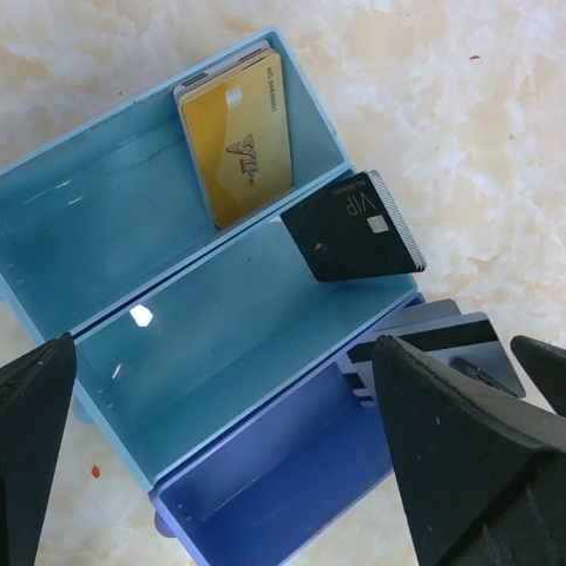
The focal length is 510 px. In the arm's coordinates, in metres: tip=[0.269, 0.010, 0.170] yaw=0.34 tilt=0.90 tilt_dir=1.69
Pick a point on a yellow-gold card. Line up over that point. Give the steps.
Yellow-gold card: at (234, 111)
Spot straight below the gripper: (152, 317)
Gap right in the image ≈ 0.031 m
Gap up in the image ≈ 0.103 m
Image right, in the arm's axes = (cos(yaw), sin(yaw)) = (cos(0.34), sin(0.34)) = (0.943, 0.333)
Image up, in the arm's axes = (-sin(yaw), cos(yaw)) = (-0.333, 0.943)
Move = gap right × image right + gap up × image up = 0.031 × (0.943, 0.333) + 0.103 × (-0.333, 0.943) = (-0.005, 0.107) m
Goal = tip + move = (0.269, 0.010) + (-0.005, 0.107) = (0.264, 0.117) m
Length of the move = √((-0.005)² + 0.107²) = 0.107 m
Already lined up (within 0.02 m)? 0.107 ≥ 0.02, so no
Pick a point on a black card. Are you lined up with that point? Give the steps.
Black card: at (348, 229)
Spot straight below the gripper: (152, 317)
Gap right in the image ≈ 0.093 m
Gap up in the image ≈ 0.048 m
Image right, in the arm's axes = (cos(yaw), sin(yaw)) = (cos(0.34), sin(0.34)) = (0.943, 0.333)
Image up, in the arm's axes = (-sin(yaw), cos(yaw)) = (-0.333, 0.943)
Move = gap right × image right + gap up × image up = 0.093 × (0.943, 0.333) + 0.048 × (-0.333, 0.943) = (0.072, 0.076) m
Goal = tip + move = (0.269, 0.010) + (0.072, 0.076) = (0.341, 0.086) m
Length of the move = √(0.072² + 0.076²) = 0.105 m
Lined up (within 0.02 m)? 0.105 ≥ 0.02, so no
